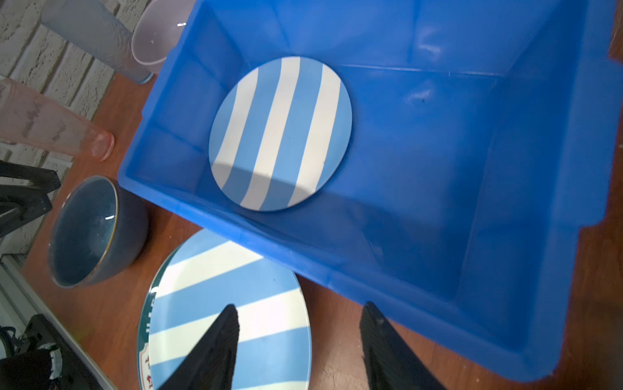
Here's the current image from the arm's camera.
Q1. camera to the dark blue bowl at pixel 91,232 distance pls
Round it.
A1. 14 inches.

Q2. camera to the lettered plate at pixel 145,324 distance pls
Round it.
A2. 10 inches.

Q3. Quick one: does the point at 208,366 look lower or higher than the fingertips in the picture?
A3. Lower.

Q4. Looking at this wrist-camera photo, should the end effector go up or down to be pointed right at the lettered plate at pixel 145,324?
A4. Down.

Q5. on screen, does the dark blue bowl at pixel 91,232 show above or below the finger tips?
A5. Above.

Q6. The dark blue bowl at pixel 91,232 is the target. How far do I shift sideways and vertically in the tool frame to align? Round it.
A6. Left by 13 inches and down by 5 inches.

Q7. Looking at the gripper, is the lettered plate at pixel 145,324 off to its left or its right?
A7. Left.

